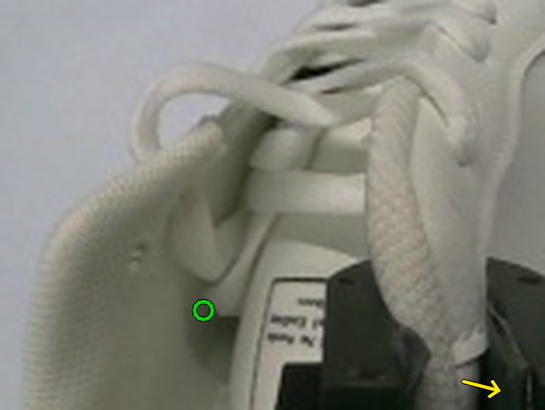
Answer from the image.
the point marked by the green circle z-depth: 125 millimeters
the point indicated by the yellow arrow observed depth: 80 millimeters
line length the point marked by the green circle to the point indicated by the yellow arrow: 58 millimeters
